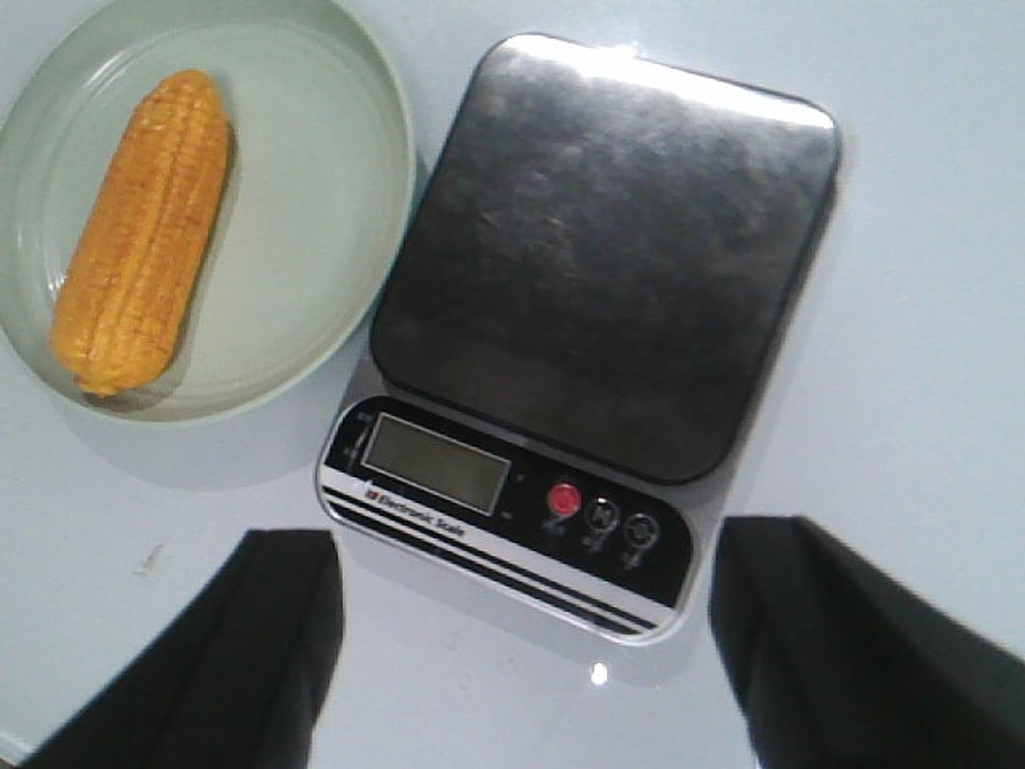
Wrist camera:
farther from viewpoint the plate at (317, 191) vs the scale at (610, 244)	The plate.
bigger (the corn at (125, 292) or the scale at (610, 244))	The scale.
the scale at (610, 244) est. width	0.136m.
